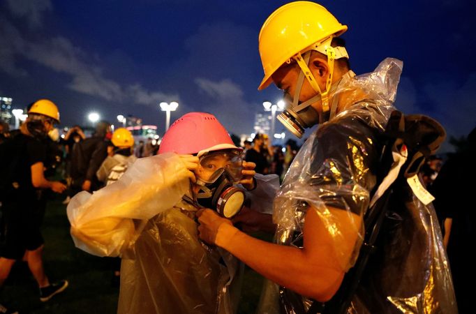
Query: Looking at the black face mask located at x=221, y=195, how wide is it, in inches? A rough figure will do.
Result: Approx. 6 in.
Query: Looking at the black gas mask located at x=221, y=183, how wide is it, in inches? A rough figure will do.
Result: Approx. 6 in.
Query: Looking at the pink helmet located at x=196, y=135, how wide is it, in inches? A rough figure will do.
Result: Approx. 7 in.
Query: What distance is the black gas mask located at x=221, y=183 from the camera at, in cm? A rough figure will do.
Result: Approx. 144 cm.
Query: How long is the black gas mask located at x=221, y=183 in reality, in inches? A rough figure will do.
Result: Approx. 10 in.
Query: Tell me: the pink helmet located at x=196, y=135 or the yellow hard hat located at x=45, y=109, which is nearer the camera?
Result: The pink helmet.
